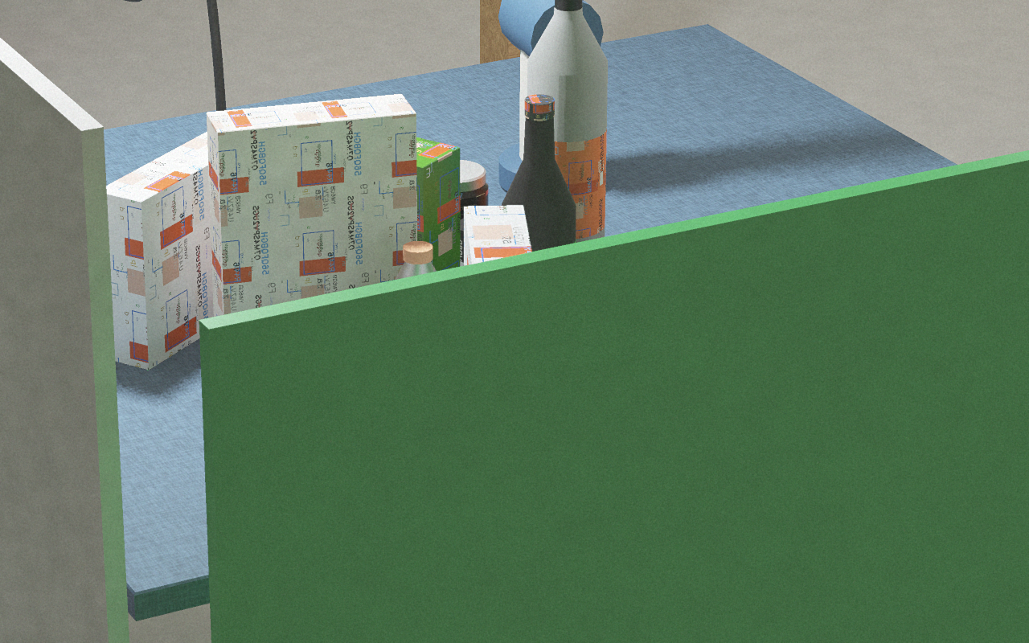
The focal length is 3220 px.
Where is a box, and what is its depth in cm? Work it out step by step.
Location: (309, 198)
Opposite edges: (210, 214), (416, 194)
Span in the image = √((416 − 210)² + (214 − 194)²) = 207 px
True span ≈ 21.0 cm
Depth = focal length × true span ÷ span in the image = 3220 × 21.0 ÷ 207 = 326.7 cm
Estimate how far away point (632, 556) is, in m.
2.874
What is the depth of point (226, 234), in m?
3.237
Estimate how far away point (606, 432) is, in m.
2.808
